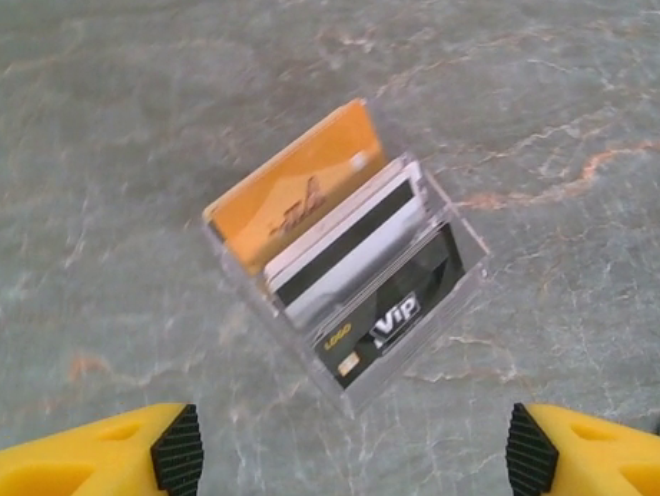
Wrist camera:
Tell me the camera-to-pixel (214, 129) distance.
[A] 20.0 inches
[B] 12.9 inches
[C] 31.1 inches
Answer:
B
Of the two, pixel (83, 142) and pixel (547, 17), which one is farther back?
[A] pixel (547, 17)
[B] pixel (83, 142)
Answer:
A
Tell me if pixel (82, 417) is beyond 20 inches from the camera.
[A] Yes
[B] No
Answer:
B
